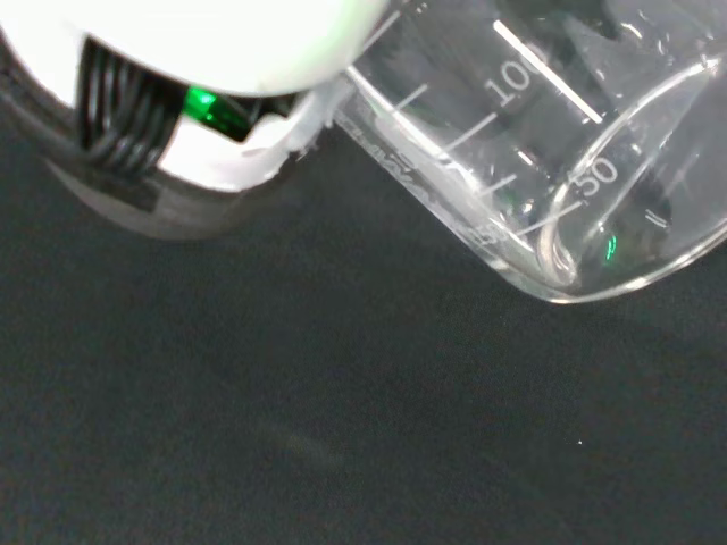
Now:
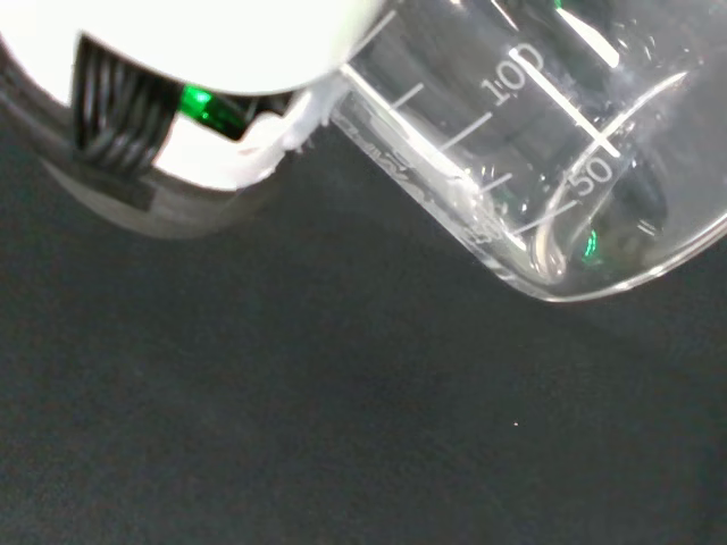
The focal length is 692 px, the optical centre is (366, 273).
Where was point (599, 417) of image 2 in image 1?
[672, 430]
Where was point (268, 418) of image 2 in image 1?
[316, 448]
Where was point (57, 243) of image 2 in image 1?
[99, 285]
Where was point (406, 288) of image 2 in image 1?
[449, 306]
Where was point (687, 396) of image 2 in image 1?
out of view
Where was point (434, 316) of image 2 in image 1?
[482, 332]
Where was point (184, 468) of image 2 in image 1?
[233, 504]
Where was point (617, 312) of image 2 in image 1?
[682, 316]
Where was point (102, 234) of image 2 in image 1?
[142, 273]
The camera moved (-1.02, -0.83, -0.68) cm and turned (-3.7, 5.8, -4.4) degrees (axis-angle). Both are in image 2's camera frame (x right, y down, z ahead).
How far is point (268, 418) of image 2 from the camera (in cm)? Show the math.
In image 1: (316, 448)
Lens distortion: small
Corrected for the turn = (316, 448) rotated by (3.7, -5.8, 4.4) degrees = (234, 396)
Parallax in x = 234 - 268 = -34 px
Pixels from centre = 234 - 366 = -132 px
Depth = (focal length × move right - pixels from centre × move ahead) / parallax = (692 × (-1.02) - (-132) × (-0.68)) / (-34) = (-705.84 - 89.76) / (-34) = -795.6 / (-34) = 23.4 cm
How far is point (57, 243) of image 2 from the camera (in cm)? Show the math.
In image 1: (99, 285)
Lens distortion: small
Corrected for the turn = (99, 285) rotated by (3.7, -5.8, 4.4) degrees = (16, 216)
Parallax in x = 16 - 57 = -41 px
Pixels from centre = 16 - 366 = -350 px
Depth = (focal length × move right - pixels from centre × move ahead) / parallax = (692 × (-1.02) - (-350) × (-0.68)) / (-41) = (-705.84 - 238) / (-41) = -943.84 / (-41) = 23.0 cm
